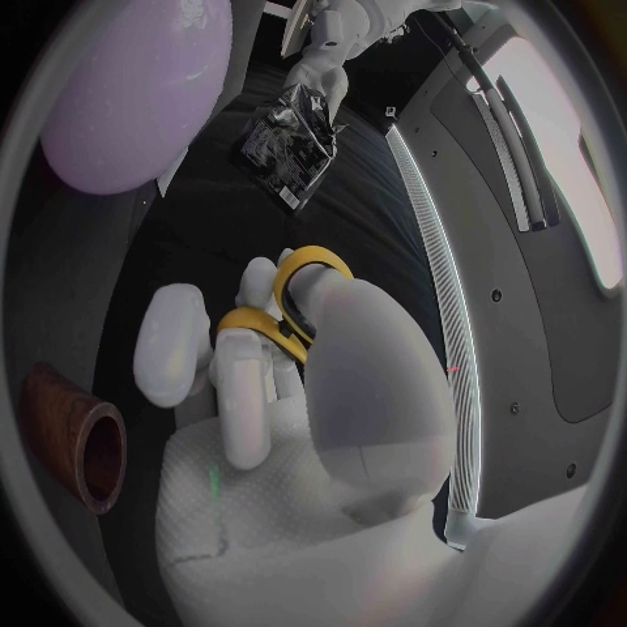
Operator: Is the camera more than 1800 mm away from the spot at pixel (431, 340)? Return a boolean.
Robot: False
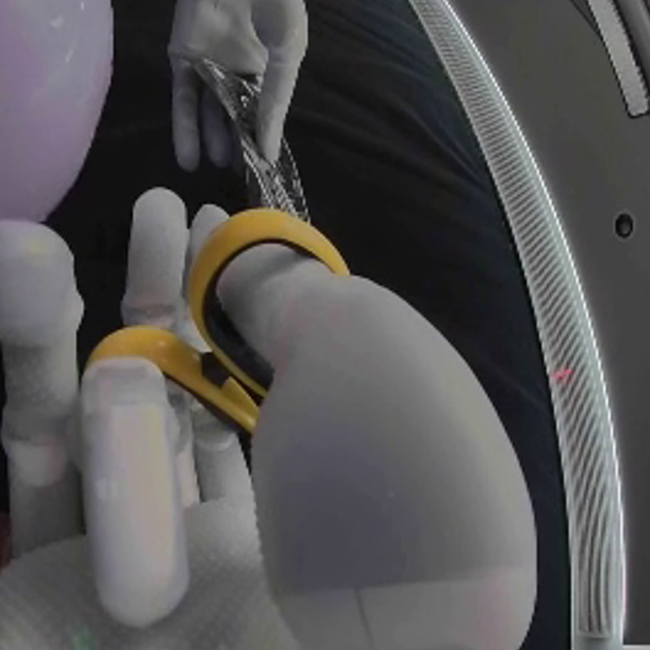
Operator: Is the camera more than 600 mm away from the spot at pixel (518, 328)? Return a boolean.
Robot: True
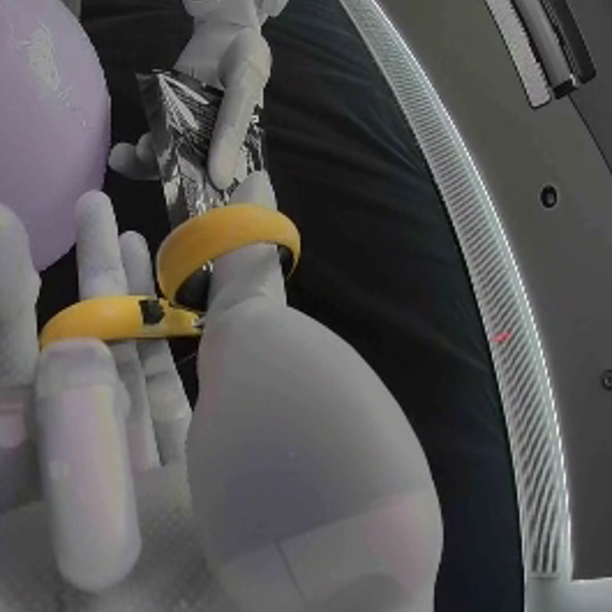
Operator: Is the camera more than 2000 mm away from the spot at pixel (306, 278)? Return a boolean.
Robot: False
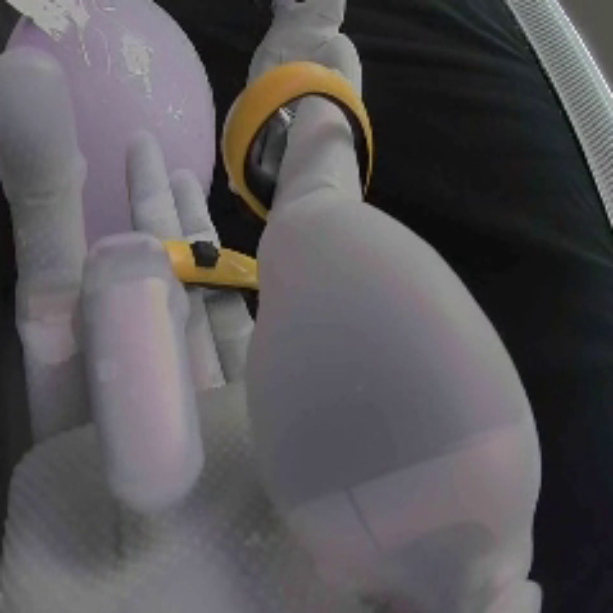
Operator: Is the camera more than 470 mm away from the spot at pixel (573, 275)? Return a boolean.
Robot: True
